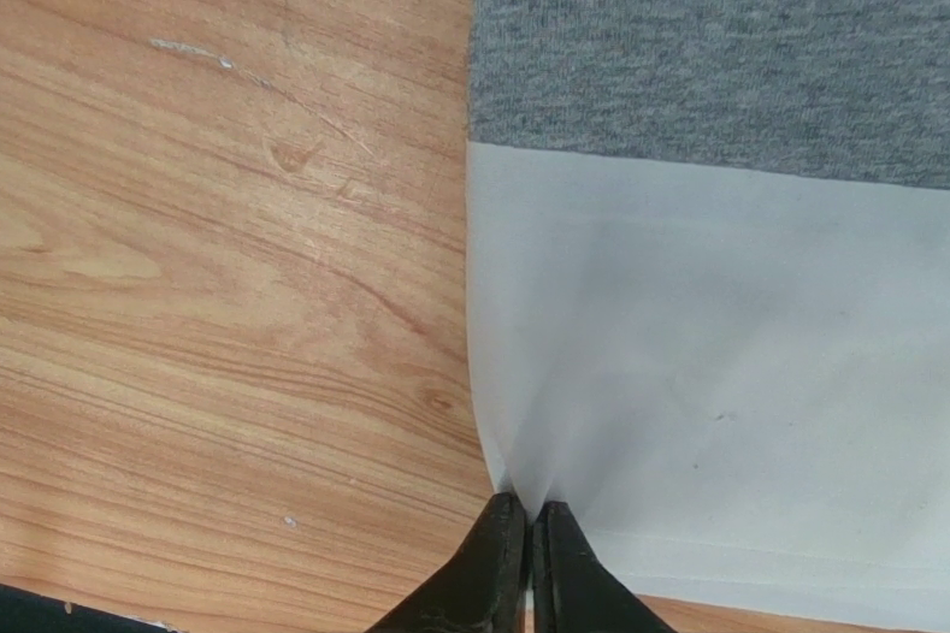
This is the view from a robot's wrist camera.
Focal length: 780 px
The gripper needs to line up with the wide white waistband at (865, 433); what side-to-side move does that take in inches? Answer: 2.4 right
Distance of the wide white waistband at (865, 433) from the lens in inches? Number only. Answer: 5.6
